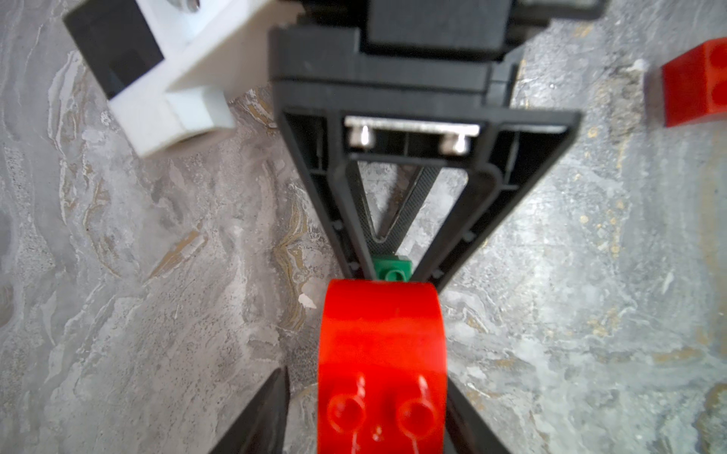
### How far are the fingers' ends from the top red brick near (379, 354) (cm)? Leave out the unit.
3.3

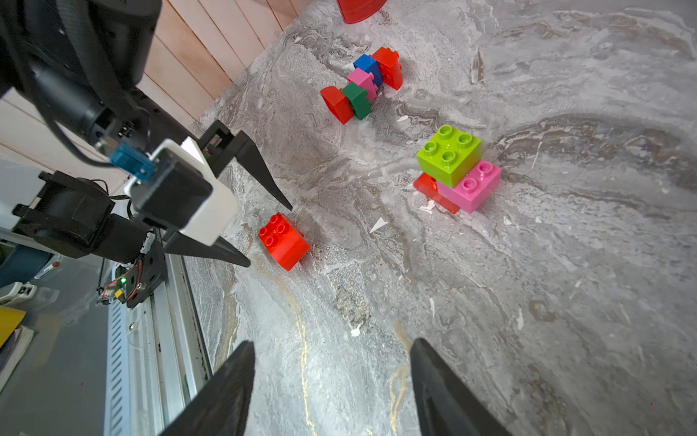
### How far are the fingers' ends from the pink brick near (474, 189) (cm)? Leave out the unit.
14.4

